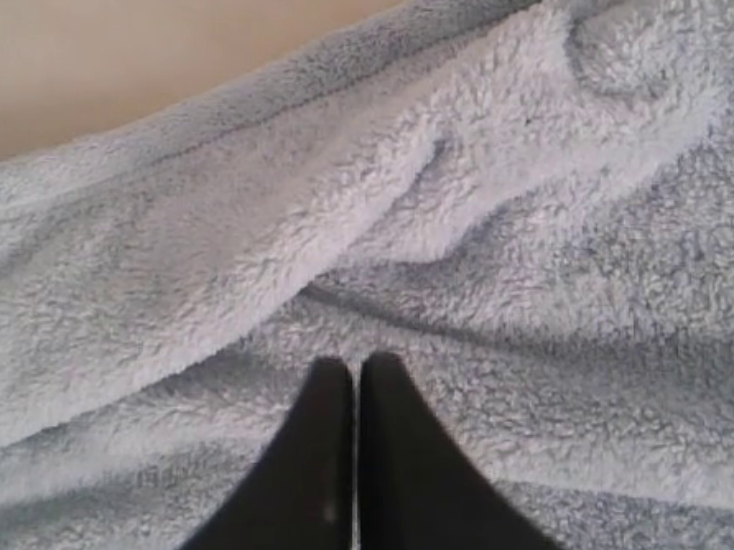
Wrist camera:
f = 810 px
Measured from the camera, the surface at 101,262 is 27.0 centimeters away.
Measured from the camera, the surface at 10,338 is 27.9 centimeters away.
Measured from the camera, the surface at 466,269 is 22.8 centimeters away.
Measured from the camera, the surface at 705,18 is 20.6 centimeters away.
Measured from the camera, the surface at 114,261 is 26.8 centimeters away.
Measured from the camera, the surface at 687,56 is 20.7 centimeters away.
